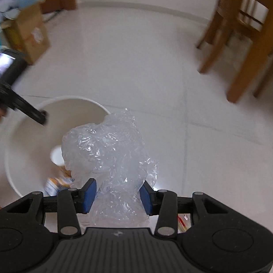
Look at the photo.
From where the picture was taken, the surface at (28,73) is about 76.7 centimetres away.
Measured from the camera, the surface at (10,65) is 17.6 centimetres away.
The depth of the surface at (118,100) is 69.8 centimetres.
